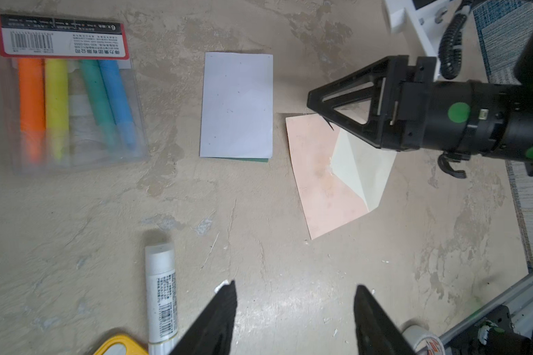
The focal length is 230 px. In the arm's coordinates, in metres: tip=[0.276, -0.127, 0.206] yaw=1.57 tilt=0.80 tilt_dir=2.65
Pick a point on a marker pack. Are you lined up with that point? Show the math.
Marker pack: pixel (70, 92)
Where the gripper would land if lowered straight down: (216, 250)
Gap right in the picture ≈ -0.143 m
Gap up in the picture ≈ 0.141 m
Picture right, in the arm's axes = (cos(yaw), sin(yaw)) = (cos(1.57), sin(1.57)) = (0.001, 1.000)
Picture up, in the arm's axes = (-sin(yaw), cos(yaw)) = (-1.000, 0.001)
Move = gap right × picture right + gap up × picture up = -0.143 × (0.001, 1.000) + 0.141 × (-1.000, 0.001) = (-0.141, -0.143) m
Target = tip + move = (0.276, -0.127) + (-0.141, -0.143) = (0.135, -0.270) m
Length of the move = √((-0.141)² + (-0.143)²) = 0.201 m
Lined up (within 0.02 m)? 0.201 ≥ 0.02, so no
